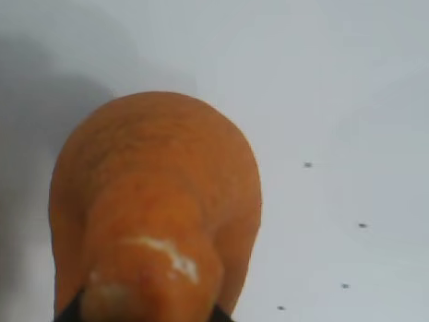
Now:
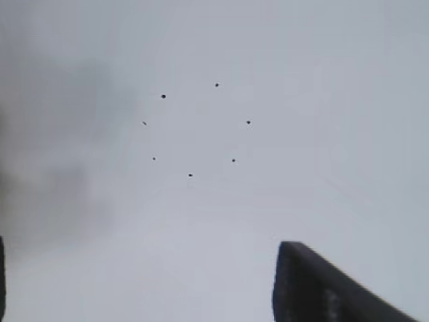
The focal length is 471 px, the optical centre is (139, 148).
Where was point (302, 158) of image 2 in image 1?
[393, 269]
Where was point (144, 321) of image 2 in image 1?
out of view
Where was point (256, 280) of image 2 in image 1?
out of view
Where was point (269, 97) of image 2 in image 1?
[341, 178]
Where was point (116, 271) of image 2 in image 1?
out of view
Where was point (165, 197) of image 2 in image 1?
out of view
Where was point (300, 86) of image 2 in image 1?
[384, 160]
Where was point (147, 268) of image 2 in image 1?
out of view
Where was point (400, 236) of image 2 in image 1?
out of view
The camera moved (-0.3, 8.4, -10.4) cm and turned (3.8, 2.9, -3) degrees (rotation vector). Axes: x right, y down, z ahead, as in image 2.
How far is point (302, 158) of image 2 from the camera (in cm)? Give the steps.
Same point in image 1: (393, 269)
Lens distortion: small
Corrected for the turn = (393, 269) rotated by (-3.8, -2.9, 3) degrees = (360, 312)
Shift in y = 312 - 158 = 154 px
Pixels from centre = 312 - 148 = 164 px
Depth = (focal length * move down - pixels from centre * move ahead) / shift = (471 * 8.4 - 164 * (-10.4)) / 154 = (3956.4 - (-1705.6)) / 154 = 5662 / 154 = 36.8 cm
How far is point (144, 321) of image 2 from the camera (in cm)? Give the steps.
Same point in image 1: out of view, so can't triangulate
Estimated depth: about 34.1 cm
